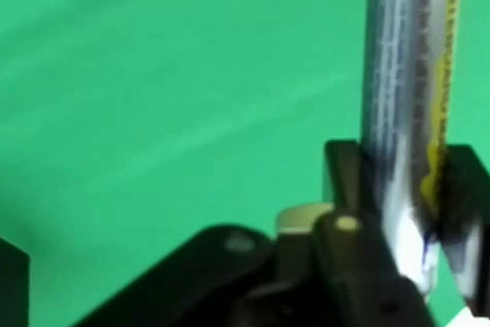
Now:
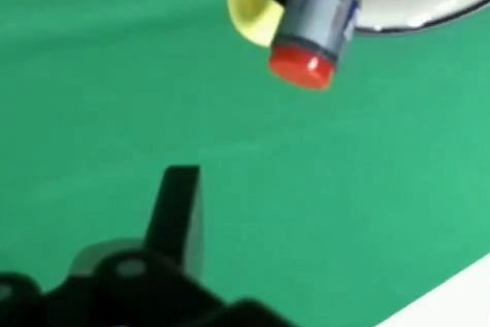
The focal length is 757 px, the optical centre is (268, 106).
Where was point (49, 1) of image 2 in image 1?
out of view
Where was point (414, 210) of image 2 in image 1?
out of view
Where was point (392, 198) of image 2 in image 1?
out of view
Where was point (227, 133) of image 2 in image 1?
[315, 65]
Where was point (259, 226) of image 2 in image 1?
hidden
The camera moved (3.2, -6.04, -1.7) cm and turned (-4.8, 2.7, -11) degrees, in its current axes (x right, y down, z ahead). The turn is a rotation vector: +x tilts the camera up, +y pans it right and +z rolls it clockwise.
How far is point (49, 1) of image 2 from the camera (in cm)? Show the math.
Match in image 1: out of view, so can't triangulate
Depth ≈ 30.2 cm
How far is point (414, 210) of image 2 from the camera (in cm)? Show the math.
Match in image 1: out of view, so can't triangulate
Depth ≈ 45.3 cm
